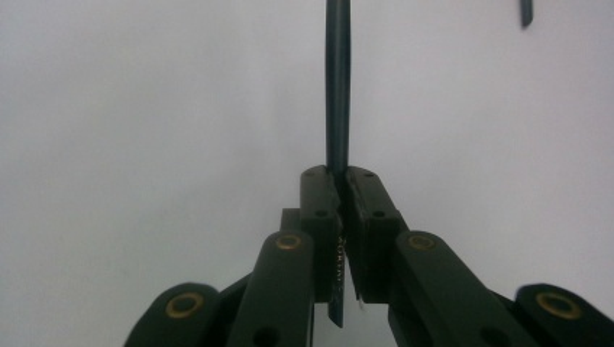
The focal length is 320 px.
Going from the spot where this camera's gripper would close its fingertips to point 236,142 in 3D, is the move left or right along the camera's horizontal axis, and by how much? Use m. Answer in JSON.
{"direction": "left", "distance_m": 0.040}

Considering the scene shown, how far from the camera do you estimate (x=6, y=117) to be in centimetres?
12.2

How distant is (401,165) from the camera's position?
14.6 cm

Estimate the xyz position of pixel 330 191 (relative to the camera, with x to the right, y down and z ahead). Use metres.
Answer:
(0.006, 0.004, 0.080)

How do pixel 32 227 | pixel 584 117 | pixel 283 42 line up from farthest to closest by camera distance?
pixel 584 117
pixel 283 42
pixel 32 227

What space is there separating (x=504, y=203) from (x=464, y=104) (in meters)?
0.053

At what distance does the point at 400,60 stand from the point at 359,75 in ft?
0.082

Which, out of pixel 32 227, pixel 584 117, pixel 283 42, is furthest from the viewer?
pixel 584 117

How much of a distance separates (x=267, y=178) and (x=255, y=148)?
0.014 metres

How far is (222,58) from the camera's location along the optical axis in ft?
0.472

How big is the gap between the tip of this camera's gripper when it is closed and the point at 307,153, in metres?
0.032

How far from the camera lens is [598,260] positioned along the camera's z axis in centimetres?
15.3

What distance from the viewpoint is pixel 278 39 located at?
0.151 meters

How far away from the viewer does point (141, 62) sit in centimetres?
13.7

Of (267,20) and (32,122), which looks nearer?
(32,122)

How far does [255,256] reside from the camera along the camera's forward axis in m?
0.126

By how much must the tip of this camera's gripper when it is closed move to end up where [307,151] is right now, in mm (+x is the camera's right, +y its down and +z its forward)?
(-9, -18, 27)

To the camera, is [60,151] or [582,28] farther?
[582,28]

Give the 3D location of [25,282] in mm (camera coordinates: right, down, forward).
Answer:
(-100, 39, 111)

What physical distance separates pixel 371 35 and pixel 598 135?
0.137 metres

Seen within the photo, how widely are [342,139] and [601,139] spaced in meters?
0.171

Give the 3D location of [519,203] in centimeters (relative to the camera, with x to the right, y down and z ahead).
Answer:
(10.4, 1.4, 15.3)

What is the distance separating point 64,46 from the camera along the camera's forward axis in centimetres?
13.3

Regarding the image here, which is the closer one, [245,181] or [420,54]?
[245,181]

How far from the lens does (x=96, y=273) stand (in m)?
0.115

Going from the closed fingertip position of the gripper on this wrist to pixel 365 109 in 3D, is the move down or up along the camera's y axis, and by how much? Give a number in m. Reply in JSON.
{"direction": "up", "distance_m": 0.038}
